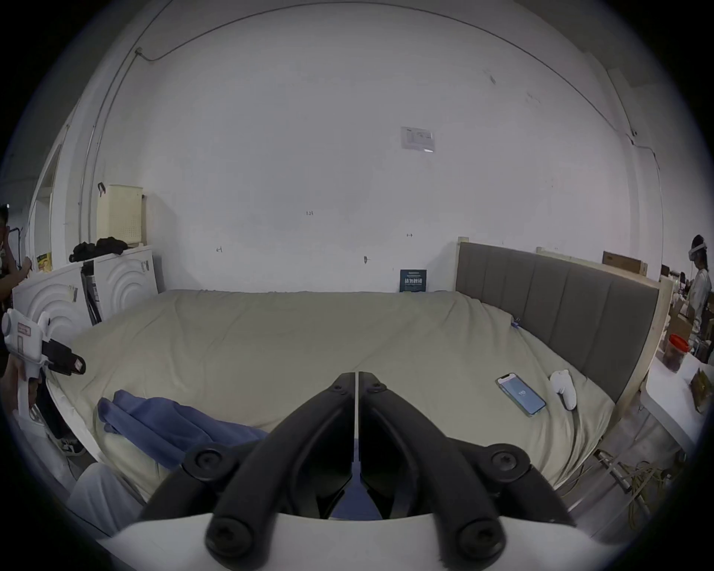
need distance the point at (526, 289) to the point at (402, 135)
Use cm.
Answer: 111.3 centimeters
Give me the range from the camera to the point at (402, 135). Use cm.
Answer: 108.4 centimeters
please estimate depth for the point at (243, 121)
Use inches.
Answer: 39.2 inches
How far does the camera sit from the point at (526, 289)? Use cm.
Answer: 61.8 centimeters
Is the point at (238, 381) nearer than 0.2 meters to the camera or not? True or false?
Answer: false
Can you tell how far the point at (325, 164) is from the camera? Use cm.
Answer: 111.9 centimeters
